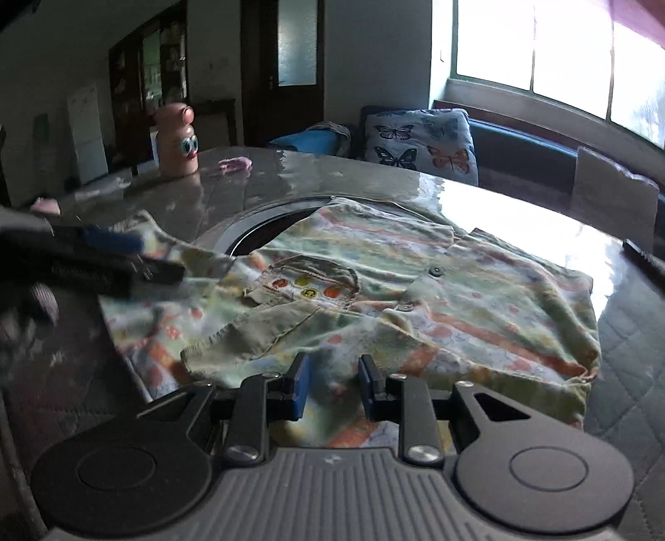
The point at x=464, y=168 appears at a camera distance of 1.426 m.
The shirt at x=374, y=291 appears at a camera distance of 0.250 m.
The bottle at x=177, y=140 appears at a camera distance of 0.496 m.
The cushion at x=424, y=142 appears at a camera distance of 1.461 m.
The point at x=257, y=291 appears at a camera distance of 0.246 m.
The worktop at x=258, y=183 appears at a camera distance of 0.482 m.
Of the point at x=520, y=63 and the table at x=520, y=208, the more distant from the viewpoint is the point at x=520, y=63.
